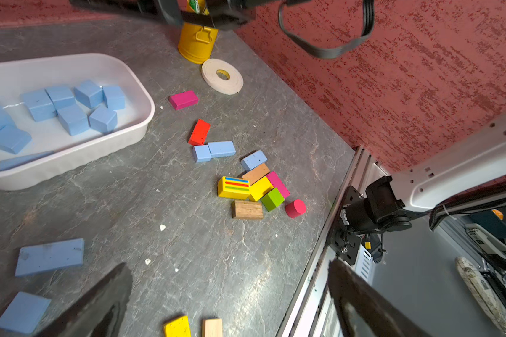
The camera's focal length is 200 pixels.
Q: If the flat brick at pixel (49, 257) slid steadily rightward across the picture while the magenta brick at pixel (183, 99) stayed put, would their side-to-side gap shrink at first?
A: yes
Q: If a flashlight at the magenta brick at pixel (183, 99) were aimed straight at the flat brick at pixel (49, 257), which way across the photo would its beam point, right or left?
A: left
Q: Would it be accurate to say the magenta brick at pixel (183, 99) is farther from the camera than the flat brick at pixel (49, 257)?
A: yes
